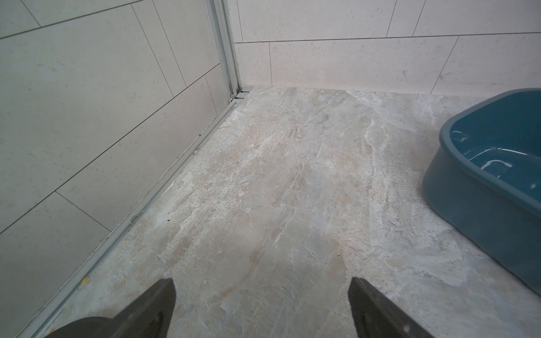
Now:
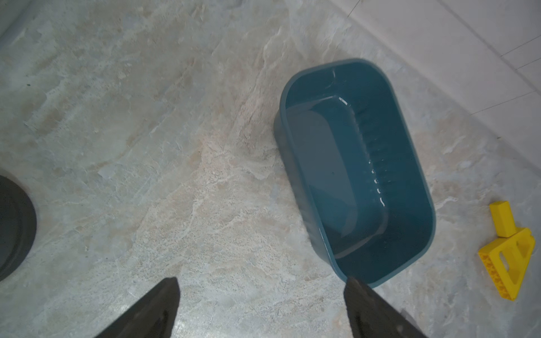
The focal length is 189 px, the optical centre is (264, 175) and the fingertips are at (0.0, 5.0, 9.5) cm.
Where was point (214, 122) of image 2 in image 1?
[343, 214]
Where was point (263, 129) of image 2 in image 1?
[412, 209]
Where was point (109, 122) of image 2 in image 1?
[232, 239]
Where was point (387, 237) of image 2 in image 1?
out of view
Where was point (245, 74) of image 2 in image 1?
[357, 161]
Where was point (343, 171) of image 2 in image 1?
out of view
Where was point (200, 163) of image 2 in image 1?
[346, 272]
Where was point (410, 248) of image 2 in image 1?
out of view
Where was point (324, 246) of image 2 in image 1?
out of view
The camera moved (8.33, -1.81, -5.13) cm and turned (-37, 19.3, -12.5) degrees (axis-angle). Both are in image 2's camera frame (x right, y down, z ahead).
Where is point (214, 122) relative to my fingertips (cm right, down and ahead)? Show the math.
In image 1: (343, 214)
Lens distortion: small
Corrected for the turn = (343, 214) rotated by (37, -19.3, 12.5) degrees = (280, 97)
Parallax in x = 280 - 214 = 66 px
Pixels from centre = 280 - 264 = 16 px
Depth = (focal length * move right - pixels from centre * move ahead) / parallax = (189 * 8.33 - 16 * (-5.13)) / 66 = (1574.37 - (-82.08)) / 66 = 1656.45 / 66 = 25.1 cm
Right of the camera ~ -6.6 cm
Down from the camera ~ -6.6 cm
Offset = (right, down, depth) - fingertips = (-6.6, -6.6, 25.1) - (0.0, 5.0, 9.5) = (-6.6, -11.6, 15.6) cm
Between the fingers? no
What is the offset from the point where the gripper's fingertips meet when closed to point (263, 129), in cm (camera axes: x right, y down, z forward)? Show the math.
In image 1: (412, 209)
Lens distortion: small
Corrected for the turn = (412, 209) rotated by (37, -19.3, 12.5) degrees = (336, 107)
Parallax in x = 336 - 263 = 73 px
Pixels from centre = 336 - 264 = 72 px
Depth = (focal length * move right - pixels from centre * move ahead) / parallax = (189 * 8.33 - 72 * (-5.13)) / 73 = (1574.37 - (-369.36)) / 73 = 1943.73 / 73 = 26.6 cm
Right of the camera ~ -0.1 cm
Down from the camera ~ -6.0 cm
Offset = (right, down, depth) - fingertips = (-0.1, -6.0, 26.6) - (0.0, 5.0, 9.5) = (-0.1, -11.0, 17.1) cm
Between the fingers? no
